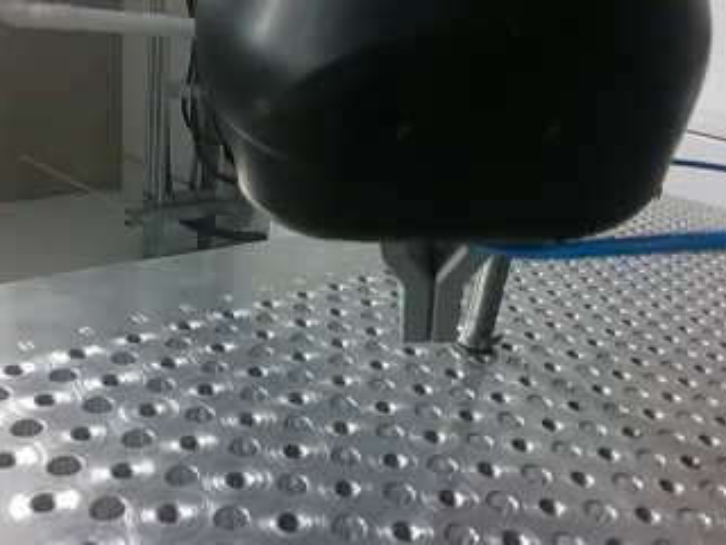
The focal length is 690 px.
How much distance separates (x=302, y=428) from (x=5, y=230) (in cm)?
219.1

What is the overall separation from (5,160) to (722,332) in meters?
2.446

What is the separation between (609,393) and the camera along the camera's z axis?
255mm

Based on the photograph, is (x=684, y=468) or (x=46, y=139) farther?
(x=46, y=139)

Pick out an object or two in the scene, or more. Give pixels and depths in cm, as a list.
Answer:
- short pin [482,307]: 26.8 cm

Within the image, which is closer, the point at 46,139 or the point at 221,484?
the point at 221,484

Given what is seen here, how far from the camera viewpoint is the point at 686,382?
27.8 cm

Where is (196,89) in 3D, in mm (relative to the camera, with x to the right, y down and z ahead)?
(-460, -504, 1939)

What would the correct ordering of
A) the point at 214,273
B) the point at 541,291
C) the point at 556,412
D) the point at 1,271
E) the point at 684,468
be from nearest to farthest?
the point at 684,468
the point at 556,412
the point at 214,273
the point at 541,291
the point at 1,271

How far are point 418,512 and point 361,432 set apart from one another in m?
0.036

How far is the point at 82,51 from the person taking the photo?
7.828ft

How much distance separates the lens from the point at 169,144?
1.957m

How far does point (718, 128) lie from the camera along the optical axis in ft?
3.421

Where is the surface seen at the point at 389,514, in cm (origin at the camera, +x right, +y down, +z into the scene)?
(0.7, 6.2, 17.4)

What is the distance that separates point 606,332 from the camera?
1.022 feet

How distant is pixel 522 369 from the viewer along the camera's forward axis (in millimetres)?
265

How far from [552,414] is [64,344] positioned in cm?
16.5

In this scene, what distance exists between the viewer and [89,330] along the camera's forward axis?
240 mm
